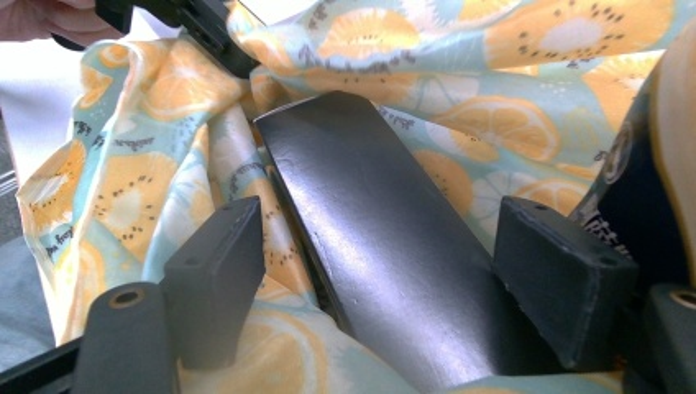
Query: How much greater is the camera distance to the glossy smooth black pack at (370, 238) than to the spot at pixel (516, 251)?
[A] 8.2 cm [B] 3.4 cm [C] 5.3 cm
Result: B
Query: How much greater is the camera distance to the spot at pixel (215, 22) than to the spot at pixel (209, 320)?
[A] 13.2 cm [B] 4.5 cm [C] 6.5 cm [D] 9.3 cm
Result: D
Query: How much greater is the camera distance to the spot at pixel (309, 23) than to the spot at pixel (595, 373)?
[A] 8.5 cm [B] 4.3 cm
Result: A
